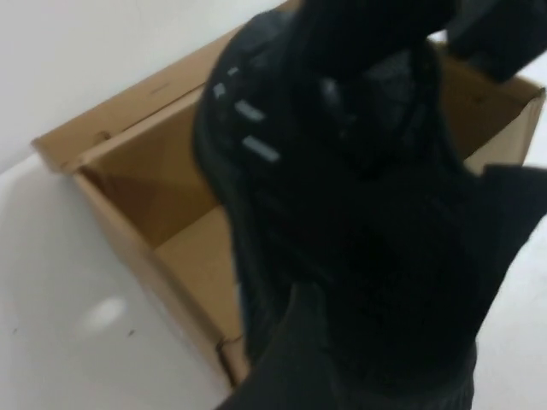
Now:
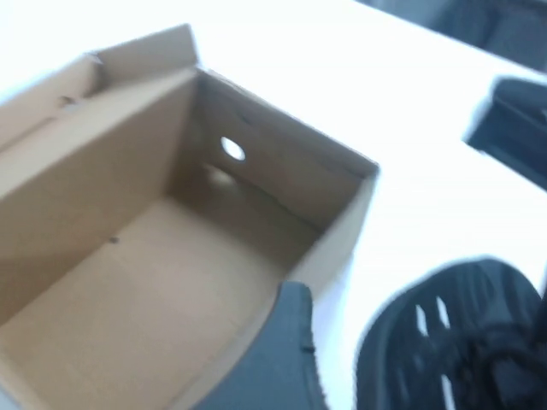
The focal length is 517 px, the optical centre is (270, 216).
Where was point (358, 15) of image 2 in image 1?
out of view
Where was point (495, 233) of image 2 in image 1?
out of view
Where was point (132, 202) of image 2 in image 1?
hidden
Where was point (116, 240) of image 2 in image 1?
hidden
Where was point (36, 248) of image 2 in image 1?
[188, 176]
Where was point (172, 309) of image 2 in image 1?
hidden
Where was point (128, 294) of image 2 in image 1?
hidden
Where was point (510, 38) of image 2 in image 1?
out of view
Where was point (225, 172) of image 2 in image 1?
hidden
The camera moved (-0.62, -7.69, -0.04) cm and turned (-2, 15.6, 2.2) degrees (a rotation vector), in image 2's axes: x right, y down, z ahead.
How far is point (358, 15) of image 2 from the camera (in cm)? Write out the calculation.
Same point in image 1: out of view, so can't triangulate
Depth by eye: about 81.5 cm
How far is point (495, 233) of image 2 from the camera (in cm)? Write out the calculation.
Same point in image 1: out of view, so can't triangulate
Depth by eye: about 55.8 cm
